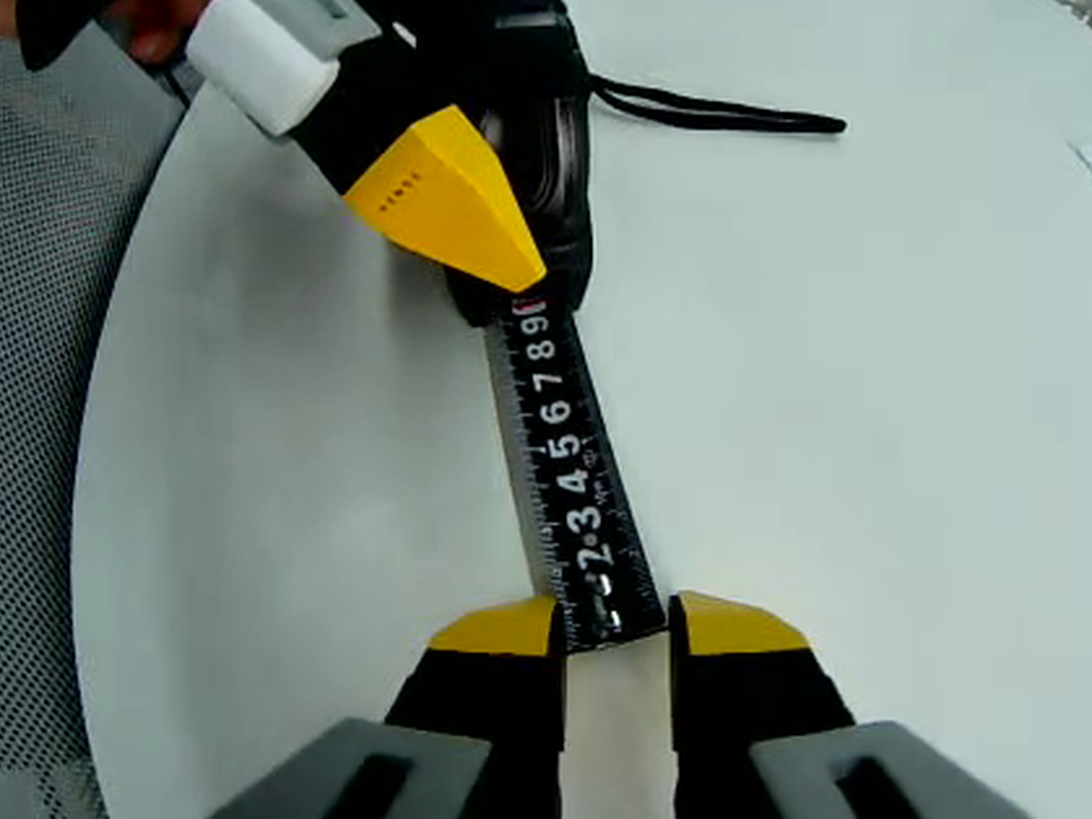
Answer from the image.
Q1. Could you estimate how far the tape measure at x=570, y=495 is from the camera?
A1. 127 mm

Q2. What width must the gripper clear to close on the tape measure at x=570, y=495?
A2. 26 mm

